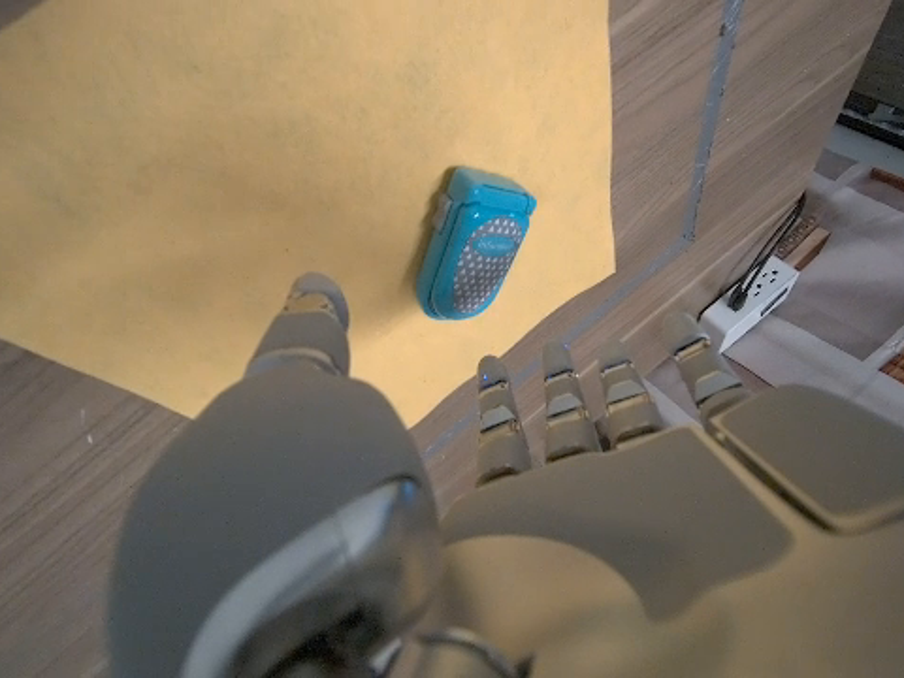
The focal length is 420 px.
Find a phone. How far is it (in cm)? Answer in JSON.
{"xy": [475, 240], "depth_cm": 24.1}
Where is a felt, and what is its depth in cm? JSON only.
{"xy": [164, 208], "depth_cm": 16.9}
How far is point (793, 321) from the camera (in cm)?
65.0
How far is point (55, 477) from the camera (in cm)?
21.5
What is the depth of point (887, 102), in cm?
148.3
